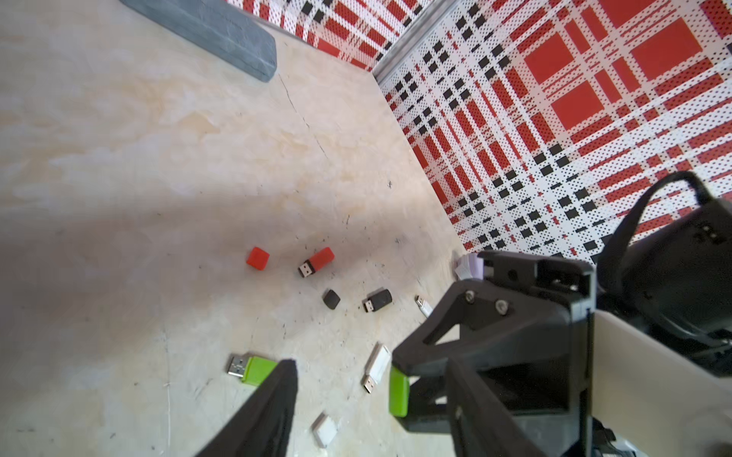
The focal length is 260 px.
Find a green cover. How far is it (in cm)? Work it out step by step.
Position in the image: (397, 391)
Endpoints: (398, 417), (400, 371)
Apparent span = sqrt((400 - 398)^2 + (417 - 371)^2) = 46 px
Real span: about 1.9 cm
Distance = focal length * real span / apparent span = 260 * 1.9 / 46 = 10.7 cm
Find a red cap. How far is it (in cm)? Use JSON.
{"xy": [257, 258], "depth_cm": 25.3}
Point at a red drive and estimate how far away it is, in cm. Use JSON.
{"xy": [317, 261], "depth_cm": 29.9}
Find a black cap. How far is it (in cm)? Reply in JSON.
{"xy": [331, 299], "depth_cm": 29.4}
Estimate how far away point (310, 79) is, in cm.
46.2
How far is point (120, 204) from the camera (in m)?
0.196
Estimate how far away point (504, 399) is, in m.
0.126
